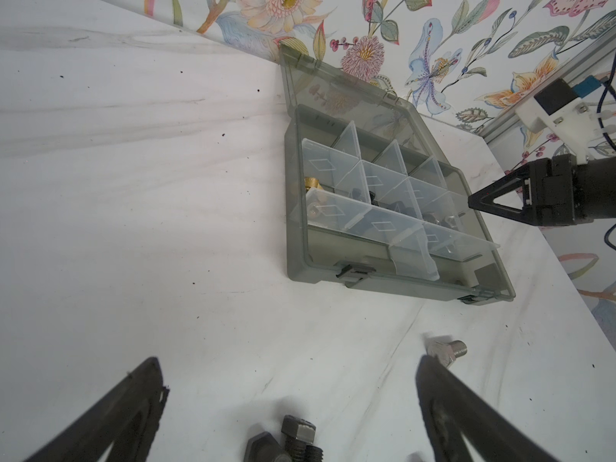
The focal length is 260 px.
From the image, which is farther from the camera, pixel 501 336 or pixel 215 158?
pixel 501 336

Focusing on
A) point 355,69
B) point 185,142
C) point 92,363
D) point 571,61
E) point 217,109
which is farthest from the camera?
point 571,61

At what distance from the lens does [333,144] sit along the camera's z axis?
13.89 inches

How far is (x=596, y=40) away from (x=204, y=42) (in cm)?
78.4

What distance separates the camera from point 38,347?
0.487 ft

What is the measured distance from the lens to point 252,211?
264 mm

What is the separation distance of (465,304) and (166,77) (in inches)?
18.06

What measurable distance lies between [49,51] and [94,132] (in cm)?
10.2

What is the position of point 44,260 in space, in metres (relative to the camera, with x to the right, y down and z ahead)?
(-0.182, 0.019, 0.166)

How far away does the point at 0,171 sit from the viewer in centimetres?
17.5

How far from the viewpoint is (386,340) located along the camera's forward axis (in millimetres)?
273

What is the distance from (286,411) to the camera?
201 millimetres

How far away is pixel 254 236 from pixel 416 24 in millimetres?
479

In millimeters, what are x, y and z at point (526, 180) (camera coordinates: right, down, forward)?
(230, -50, 289)

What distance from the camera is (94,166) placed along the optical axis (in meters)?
0.208

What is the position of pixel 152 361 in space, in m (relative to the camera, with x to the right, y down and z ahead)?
(-0.055, 0.043, 0.089)

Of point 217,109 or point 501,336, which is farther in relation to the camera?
point 501,336

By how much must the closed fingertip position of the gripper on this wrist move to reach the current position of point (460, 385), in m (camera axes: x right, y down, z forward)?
(0.051, -0.006, -0.015)

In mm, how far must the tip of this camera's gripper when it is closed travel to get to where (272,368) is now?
128

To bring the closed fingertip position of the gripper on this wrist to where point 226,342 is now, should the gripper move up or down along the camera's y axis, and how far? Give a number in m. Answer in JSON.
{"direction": "down", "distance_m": 0.033}

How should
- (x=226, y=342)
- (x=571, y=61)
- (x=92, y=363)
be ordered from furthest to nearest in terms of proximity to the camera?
(x=571, y=61)
(x=226, y=342)
(x=92, y=363)

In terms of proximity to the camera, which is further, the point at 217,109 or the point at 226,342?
the point at 217,109

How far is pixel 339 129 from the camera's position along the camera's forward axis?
0.338m

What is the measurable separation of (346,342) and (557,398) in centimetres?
32.4

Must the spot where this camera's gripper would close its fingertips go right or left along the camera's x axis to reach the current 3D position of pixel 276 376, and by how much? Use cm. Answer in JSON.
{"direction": "left", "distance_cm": 1.9}

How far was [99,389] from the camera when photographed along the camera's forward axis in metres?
0.154

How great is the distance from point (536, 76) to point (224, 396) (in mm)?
851
